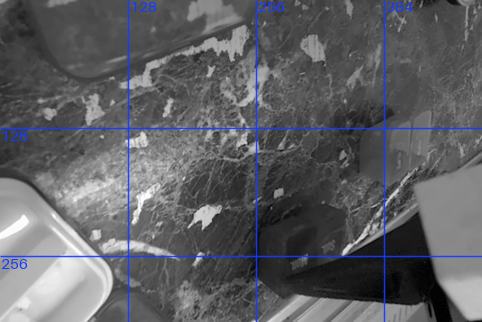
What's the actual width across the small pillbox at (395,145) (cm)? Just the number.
6.6
